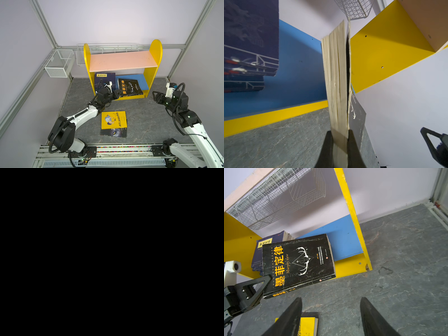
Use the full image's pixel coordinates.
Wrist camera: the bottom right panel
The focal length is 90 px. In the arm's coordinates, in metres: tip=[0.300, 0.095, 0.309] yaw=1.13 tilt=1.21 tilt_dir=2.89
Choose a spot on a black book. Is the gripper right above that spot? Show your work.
Black book: at (299, 262)
Spot straight below the gripper: (371, 323)
Offset right in the image ≈ -0.149 m
Offset up in the image ≈ 0.139 m
Image right, in the arm's axes = (cos(yaw), sin(yaw)) = (cos(1.13), sin(1.13)) = (0.427, 0.904)
Image up, in the arm's axes = (-sin(yaw), cos(yaw)) = (-0.904, 0.427)
Move = offset right * image right + offset up * image up = -0.149 * (0.427, 0.904) + 0.139 * (-0.904, 0.427) = (-0.189, -0.075) m
Goal = tip + move = (0.300, 0.095) + (-0.189, -0.075) = (0.111, 0.020) m
Distance to move = sqrt((-0.189)^2 + (-0.075)^2) = 0.203 m
Lined up (within 0.02 m)? 0.203 >= 0.02, so no
